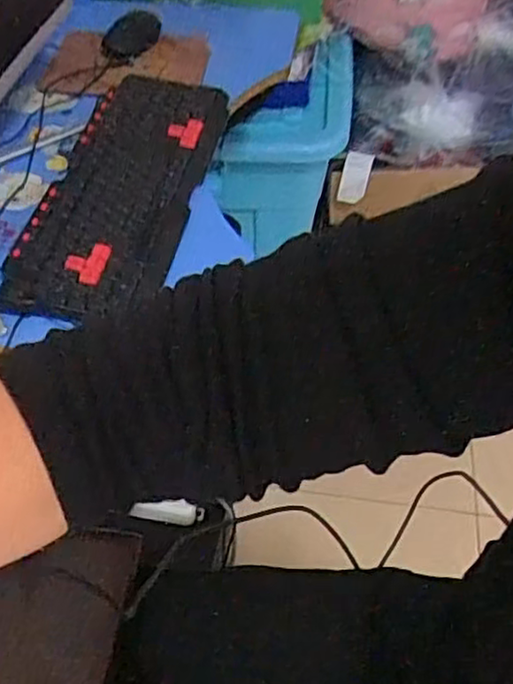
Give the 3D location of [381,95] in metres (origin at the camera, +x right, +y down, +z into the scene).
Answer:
(0.249, -0.494, 1.521)

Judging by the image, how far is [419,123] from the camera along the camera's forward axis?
1.55 metres

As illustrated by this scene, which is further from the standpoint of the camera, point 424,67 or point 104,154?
point 424,67

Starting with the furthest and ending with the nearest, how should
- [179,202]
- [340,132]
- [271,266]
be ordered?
[340,132] → [179,202] → [271,266]

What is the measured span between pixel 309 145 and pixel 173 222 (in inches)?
23.63

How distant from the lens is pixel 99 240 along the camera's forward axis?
28.19 inches

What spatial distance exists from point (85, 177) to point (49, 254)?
133mm

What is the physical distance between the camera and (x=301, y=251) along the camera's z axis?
284mm

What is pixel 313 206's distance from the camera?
140.9 cm

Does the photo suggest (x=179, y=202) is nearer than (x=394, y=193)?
Yes

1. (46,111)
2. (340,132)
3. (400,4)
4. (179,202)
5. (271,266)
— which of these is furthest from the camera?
(400,4)

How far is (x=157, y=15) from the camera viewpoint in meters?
1.05

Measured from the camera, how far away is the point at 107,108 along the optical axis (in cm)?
89.0

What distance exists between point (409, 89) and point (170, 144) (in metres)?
0.85

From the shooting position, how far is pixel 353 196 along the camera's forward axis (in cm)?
160.4

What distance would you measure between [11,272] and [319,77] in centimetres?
84.6

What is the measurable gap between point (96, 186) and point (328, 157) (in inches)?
25.64

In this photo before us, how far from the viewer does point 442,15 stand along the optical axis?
154.1cm

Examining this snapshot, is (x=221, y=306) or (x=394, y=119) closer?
(x=221, y=306)

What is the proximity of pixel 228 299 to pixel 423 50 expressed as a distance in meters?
1.42

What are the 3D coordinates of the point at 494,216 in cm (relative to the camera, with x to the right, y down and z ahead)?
(8.8, -4.6, 27.8)

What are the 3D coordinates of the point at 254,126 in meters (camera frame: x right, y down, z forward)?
(-0.008, -0.371, 1.283)

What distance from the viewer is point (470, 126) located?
1.56 metres
